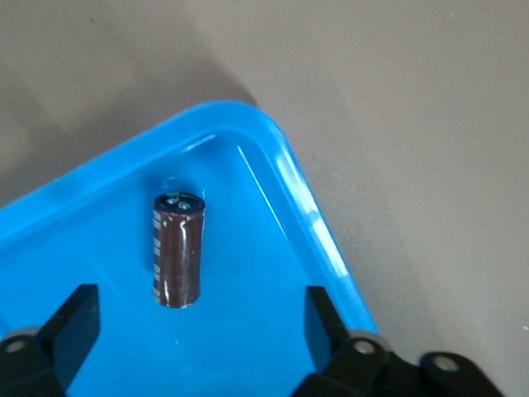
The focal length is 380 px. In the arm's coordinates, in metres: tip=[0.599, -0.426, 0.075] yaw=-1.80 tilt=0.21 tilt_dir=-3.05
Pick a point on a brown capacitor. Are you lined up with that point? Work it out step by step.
Brown capacitor: at (176, 250)
Spot straight below the gripper: (200, 248)
Gap right in the picture ≈ -0.014 m
Gap up in the picture ≈ 0.001 m
Picture right, in the arm's axes = (cos(yaw), sin(yaw)) = (cos(-1.80), sin(-1.80)) = (-0.227, -0.974)
Picture up, in the arm's axes = (-sin(yaw), cos(yaw)) = (0.974, -0.227)
Move = gap right × picture right + gap up × picture up = -0.014 × (-0.227, -0.974) + 0.001 × (0.974, -0.227) = (0.004, 0.013) m
Target = tip + move = (0.599, -0.426) + (0.004, 0.013) = (0.603, -0.413) m
Length of the move = √(0.004² + 0.013²) = 0.014 m
Lined up (within 0.02 m)? 0.014 < 0.02, so yes
